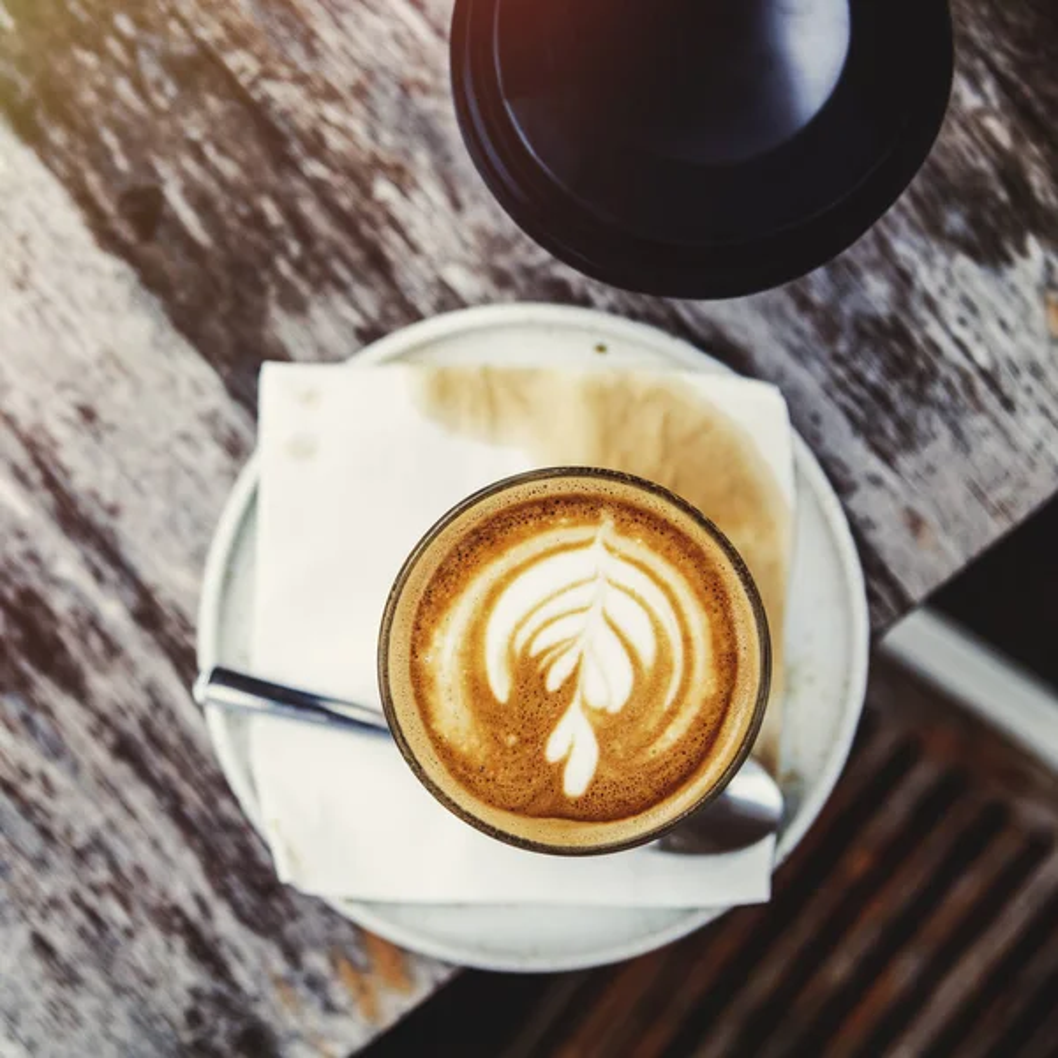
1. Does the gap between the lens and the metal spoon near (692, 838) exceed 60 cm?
Nope
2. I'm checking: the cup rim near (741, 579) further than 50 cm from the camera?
Nope
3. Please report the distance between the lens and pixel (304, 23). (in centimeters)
36.3 cm
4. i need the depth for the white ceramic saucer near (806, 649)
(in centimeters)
36.2 cm
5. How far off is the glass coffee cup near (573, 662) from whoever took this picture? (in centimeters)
33.5 cm
